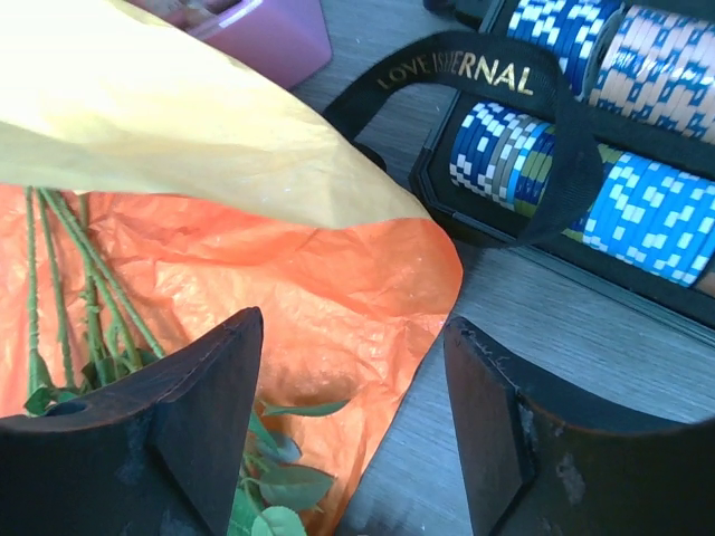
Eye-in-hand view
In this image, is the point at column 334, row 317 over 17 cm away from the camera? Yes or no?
Yes

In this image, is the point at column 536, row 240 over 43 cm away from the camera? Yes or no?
No

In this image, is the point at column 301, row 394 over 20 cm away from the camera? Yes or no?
Yes

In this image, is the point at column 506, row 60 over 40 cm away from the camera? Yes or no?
No

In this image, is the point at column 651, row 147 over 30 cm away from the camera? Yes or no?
No

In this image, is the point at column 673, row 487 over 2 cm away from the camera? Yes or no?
Yes

